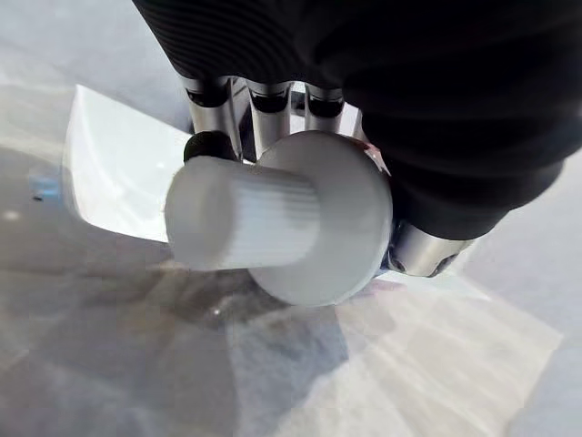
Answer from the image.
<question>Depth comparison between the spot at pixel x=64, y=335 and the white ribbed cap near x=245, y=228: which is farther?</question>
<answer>spot at pixel x=64, y=335</answer>
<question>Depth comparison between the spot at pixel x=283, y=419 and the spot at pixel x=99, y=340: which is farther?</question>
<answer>spot at pixel x=283, y=419</answer>
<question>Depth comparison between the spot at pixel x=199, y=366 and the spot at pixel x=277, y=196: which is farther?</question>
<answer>spot at pixel x=199, y=366</answer>
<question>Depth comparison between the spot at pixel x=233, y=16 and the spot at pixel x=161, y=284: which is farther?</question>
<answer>spot at pixel x=161, y=284</answer>
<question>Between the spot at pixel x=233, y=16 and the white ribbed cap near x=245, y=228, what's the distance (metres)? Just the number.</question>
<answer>0.047</answer>
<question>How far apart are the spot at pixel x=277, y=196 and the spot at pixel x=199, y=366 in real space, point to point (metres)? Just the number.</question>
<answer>0.082</answer>
